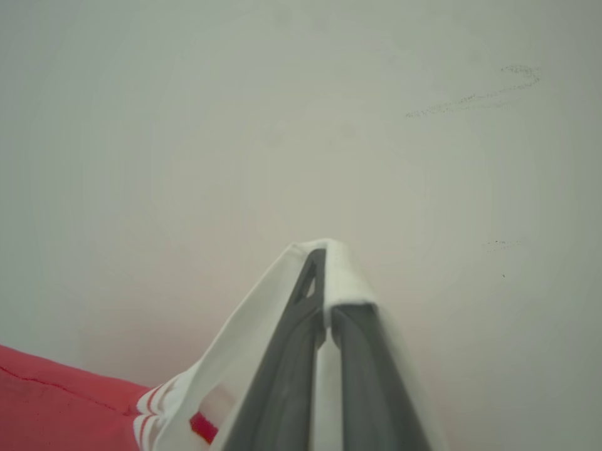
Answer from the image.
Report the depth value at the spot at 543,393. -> 240 millimeters
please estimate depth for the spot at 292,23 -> 307 millimeters
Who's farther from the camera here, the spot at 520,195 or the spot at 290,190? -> the spot at 290,190
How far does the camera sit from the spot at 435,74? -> 267 millimeters
